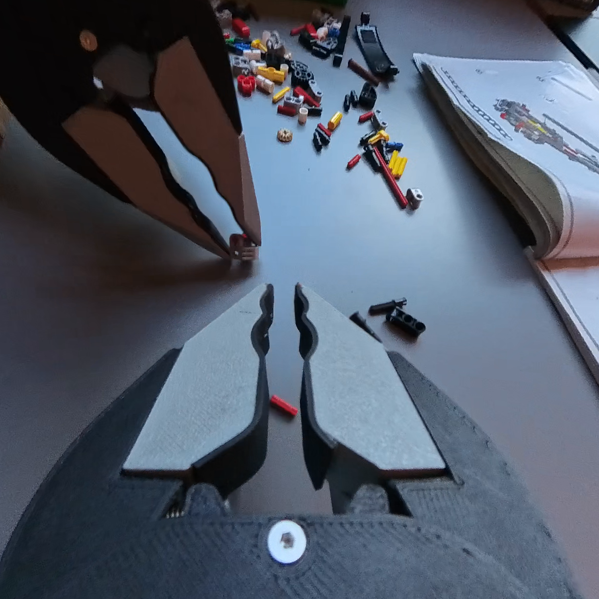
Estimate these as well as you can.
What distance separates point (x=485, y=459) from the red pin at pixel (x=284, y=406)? About 11.1 centimeters
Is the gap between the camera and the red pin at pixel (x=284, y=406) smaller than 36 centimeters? Yes
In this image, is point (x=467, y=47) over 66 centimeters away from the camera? No
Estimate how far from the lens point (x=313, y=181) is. About 25.5 centimeters
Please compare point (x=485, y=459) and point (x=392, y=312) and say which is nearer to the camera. Point (x=485, y=459)
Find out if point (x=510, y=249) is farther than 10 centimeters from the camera Yes
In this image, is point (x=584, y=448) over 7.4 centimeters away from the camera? Yes
